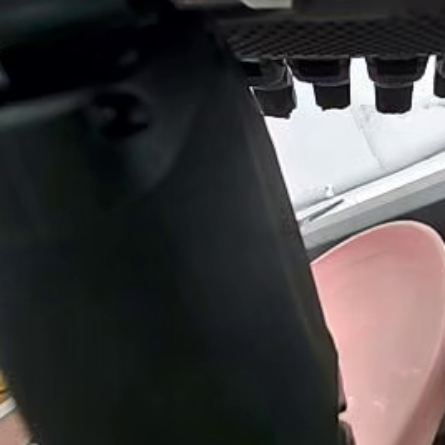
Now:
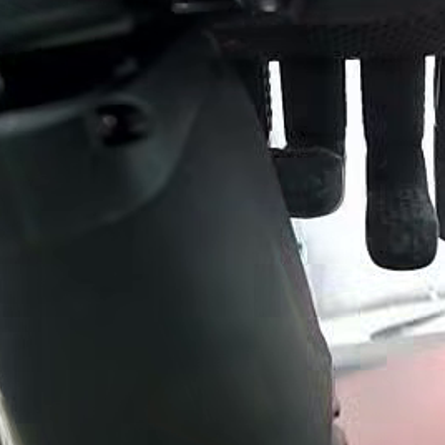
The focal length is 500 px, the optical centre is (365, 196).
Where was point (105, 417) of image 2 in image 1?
on the gripper
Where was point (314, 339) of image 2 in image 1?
on the gripper
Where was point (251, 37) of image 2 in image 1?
on the gripper
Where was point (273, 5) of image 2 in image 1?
on the gripper
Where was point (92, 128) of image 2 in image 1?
on the gripper
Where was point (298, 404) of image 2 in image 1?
on the gripper
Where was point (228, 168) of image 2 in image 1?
on the gripper
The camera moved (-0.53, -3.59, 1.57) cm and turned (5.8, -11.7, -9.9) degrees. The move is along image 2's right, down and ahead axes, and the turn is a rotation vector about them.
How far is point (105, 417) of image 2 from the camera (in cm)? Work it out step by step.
Same point in image 1: it moves with the camera, so can't triangulate
Estimated depth ≈ 5.0 cm
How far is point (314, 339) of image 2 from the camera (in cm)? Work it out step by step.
Same point in image 1: it moves with the camera, so can't triangulate
Estimated depth ≈ 7.0 cm
